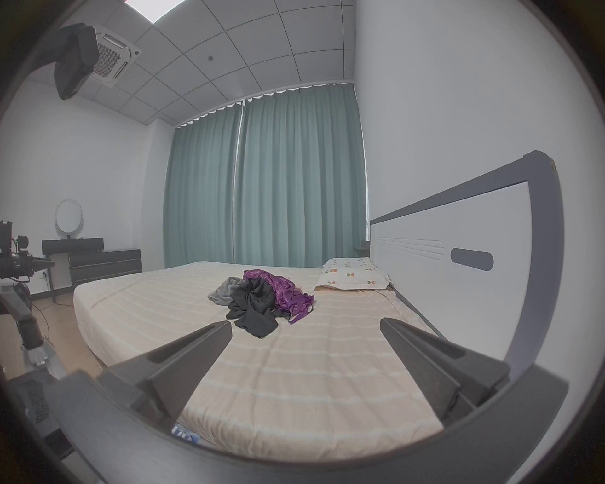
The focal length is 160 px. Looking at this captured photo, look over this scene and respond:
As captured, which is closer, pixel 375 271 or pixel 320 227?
pixel 375 271

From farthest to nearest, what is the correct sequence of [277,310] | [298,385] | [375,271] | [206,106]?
[206,106], [375,271], [277,310], [298,385]

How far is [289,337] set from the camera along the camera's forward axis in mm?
473

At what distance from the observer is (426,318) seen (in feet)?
1.468

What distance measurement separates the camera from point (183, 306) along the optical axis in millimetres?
621

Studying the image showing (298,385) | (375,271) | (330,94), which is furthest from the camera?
(330,94)

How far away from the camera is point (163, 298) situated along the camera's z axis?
670 millimetres

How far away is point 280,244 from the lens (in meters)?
1.961

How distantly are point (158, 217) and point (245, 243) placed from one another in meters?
1.895

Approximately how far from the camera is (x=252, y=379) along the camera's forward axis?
0.968 ft

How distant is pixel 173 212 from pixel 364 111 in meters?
3.180

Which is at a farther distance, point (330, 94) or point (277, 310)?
point (330, 94)

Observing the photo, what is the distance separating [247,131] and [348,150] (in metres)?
1.455

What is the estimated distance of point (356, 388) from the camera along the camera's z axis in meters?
0.264

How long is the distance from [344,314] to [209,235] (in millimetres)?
2220

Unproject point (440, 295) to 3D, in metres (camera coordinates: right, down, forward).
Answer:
(0.420, 0.162, 0.387)

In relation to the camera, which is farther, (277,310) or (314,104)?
(314,104)

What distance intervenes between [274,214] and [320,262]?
0.806m

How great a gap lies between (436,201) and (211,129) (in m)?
3.094

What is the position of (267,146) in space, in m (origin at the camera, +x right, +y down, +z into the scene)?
(-0.459, -1.258, 1.951)

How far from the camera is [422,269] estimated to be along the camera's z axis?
521 millimetres

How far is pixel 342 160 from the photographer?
178.9cm

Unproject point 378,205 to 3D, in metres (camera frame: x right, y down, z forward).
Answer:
(0.624, -0.301, 1.245)
